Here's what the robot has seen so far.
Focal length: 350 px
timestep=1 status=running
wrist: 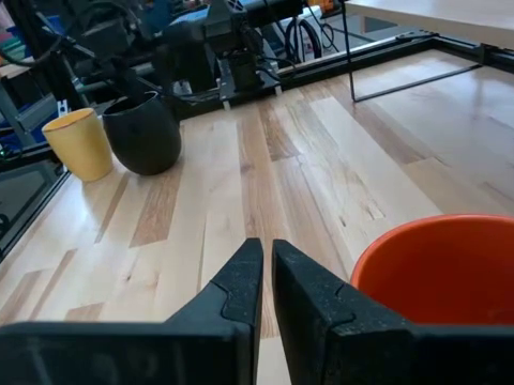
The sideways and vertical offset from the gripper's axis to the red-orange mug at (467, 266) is 3.2 inches right and 0.7 inches down.
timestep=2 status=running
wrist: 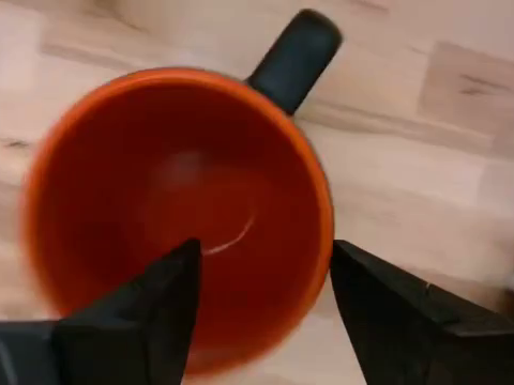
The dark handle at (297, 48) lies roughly 3.3 inches from the fingertips.
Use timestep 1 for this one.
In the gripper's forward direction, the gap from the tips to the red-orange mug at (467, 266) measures 0.9 inches.
